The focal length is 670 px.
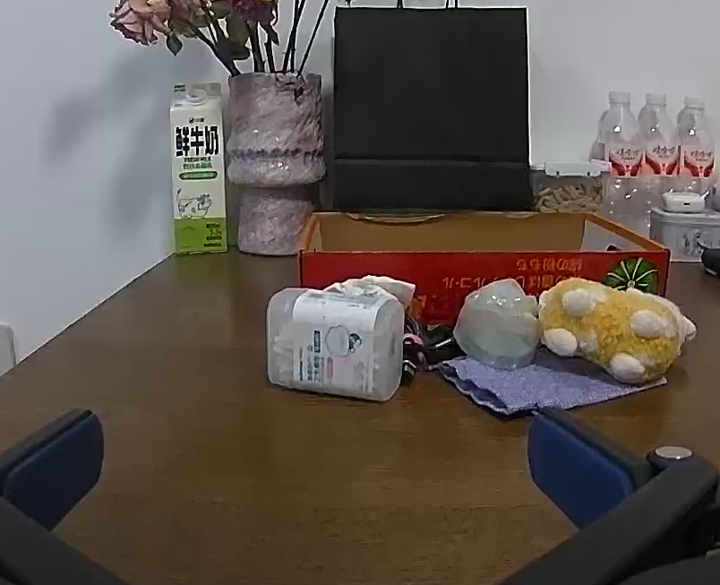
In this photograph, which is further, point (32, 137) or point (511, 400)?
point (32, 137)

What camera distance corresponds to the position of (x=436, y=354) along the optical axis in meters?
0.479

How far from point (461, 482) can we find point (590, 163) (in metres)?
0.615

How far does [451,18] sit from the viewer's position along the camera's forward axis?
795 mm

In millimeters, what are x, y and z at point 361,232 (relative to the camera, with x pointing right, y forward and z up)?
(2, 768, 69)

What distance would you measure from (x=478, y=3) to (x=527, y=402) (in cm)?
67.6

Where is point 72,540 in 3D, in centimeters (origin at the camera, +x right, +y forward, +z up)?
(-13.2, 27.8, -11.9)

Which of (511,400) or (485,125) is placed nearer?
(511,400)

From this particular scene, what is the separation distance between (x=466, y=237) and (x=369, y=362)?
0.386 m

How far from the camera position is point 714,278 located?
2.435 feet

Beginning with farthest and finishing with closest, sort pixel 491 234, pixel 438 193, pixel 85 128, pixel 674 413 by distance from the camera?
pixel 85 128 → pixel 438 193 → pixel 491 234 → pixel 674 413

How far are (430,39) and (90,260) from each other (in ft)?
2.054

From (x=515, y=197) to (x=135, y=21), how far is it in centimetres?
51.8

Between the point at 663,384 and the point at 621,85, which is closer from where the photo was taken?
the point at 663,384

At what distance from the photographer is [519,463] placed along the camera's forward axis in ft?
1.157

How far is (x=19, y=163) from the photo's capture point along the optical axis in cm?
97.9

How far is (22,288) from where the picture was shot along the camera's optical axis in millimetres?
1032

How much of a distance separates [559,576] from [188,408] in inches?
15.10

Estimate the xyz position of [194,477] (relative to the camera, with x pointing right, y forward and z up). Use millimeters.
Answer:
(-87, 340, -100)

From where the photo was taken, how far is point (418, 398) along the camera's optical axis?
43.9cm

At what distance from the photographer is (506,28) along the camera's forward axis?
78.7cm

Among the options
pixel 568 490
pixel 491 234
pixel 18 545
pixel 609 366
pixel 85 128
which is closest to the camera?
pixel 18 545

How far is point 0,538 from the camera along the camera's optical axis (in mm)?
69
